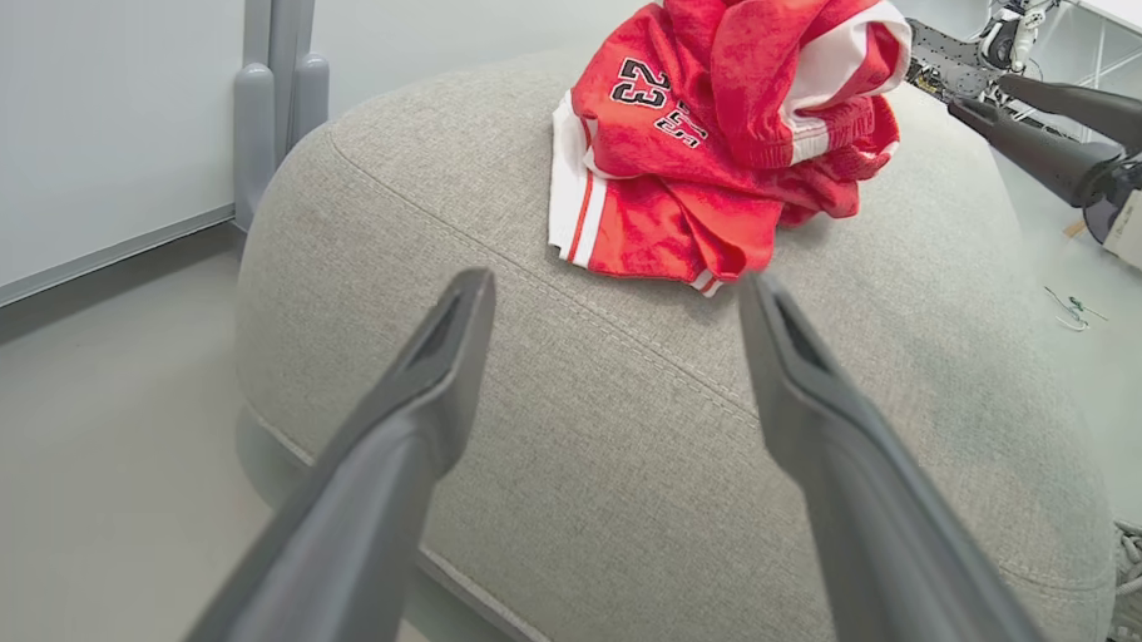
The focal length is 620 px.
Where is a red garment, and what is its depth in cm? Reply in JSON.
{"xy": [723, 117], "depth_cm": 32.6}
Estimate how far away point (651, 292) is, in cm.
32.4
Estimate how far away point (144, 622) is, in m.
0.41
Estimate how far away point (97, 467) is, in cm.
47.2
